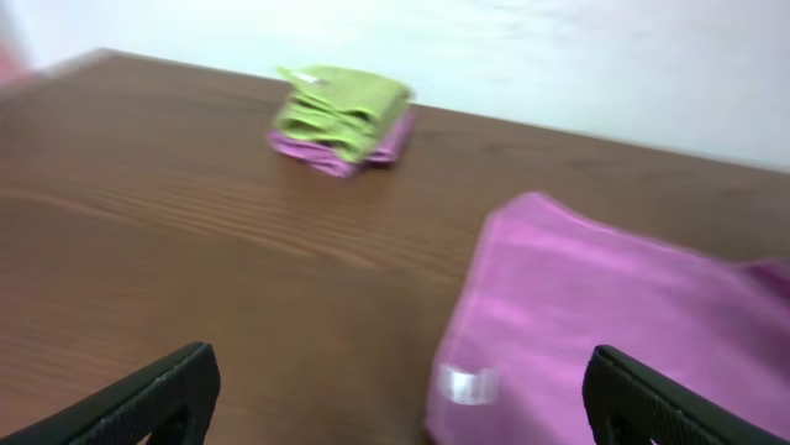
Quick check: width of the small white tag at (467, 388)? Tell me briefly. Answer: Just about 1.9 cm.
how long the small white tag at (467, 388) in real life
Tell me briefly. Answer: Maybe 3.9 cm.
How far away from the viewer does the small white tag at (467, 388) sit? Tell me briefly. Answer: Maybe 25.9 cm.
From the camera, how far is the cloth at (577, 284)? Tell me briefly. Answer: 34.5 cm.
